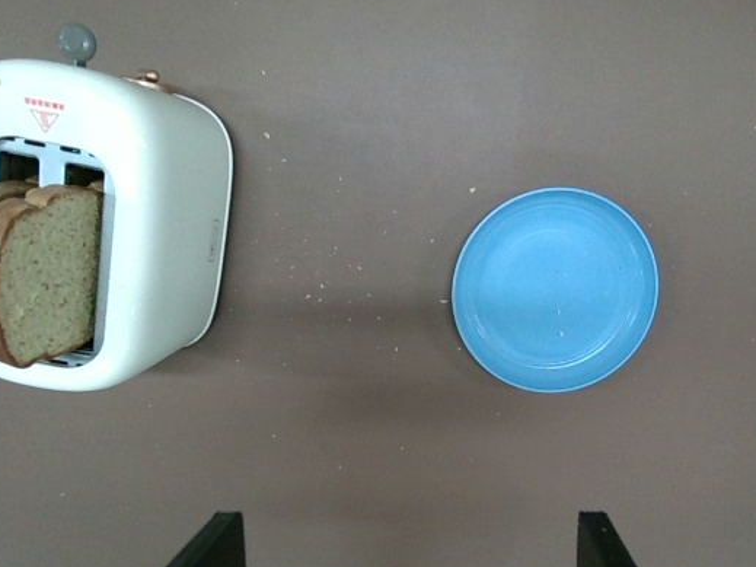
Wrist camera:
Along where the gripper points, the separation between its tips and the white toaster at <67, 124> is 0.211 metres.
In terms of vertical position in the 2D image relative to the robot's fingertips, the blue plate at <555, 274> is further up.
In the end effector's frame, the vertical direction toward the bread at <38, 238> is up.
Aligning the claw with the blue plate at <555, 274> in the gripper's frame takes 0.113 metres to the right and 0.062 metres up.
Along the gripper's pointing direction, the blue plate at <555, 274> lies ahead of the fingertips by 0.393 metres.
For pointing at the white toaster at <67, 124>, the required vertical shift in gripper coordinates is up.
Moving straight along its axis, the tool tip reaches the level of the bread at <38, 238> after 0.177 metres.
